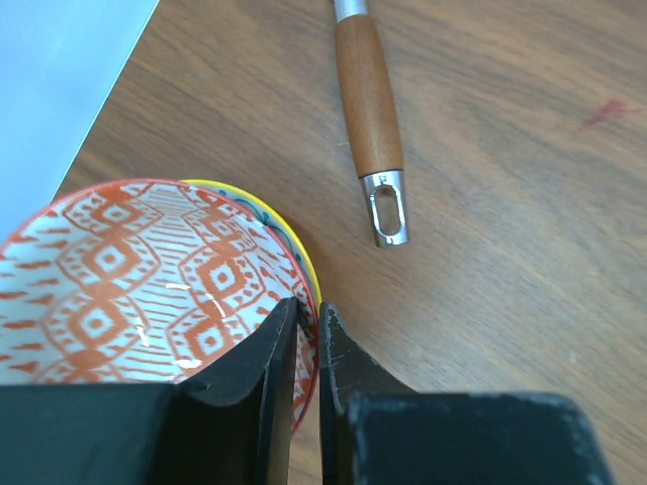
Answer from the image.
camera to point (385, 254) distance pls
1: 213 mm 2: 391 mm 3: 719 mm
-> 1
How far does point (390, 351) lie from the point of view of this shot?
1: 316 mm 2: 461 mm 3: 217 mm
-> 3
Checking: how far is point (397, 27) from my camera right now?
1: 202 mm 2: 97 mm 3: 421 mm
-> 1
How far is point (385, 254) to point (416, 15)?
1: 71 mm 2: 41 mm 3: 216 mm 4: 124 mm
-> 4
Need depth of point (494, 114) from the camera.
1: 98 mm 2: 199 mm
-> 2
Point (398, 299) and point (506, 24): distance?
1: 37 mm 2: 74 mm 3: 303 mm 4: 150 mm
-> 4
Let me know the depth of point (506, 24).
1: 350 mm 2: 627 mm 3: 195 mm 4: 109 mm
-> 3
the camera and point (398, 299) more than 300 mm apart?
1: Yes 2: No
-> 2
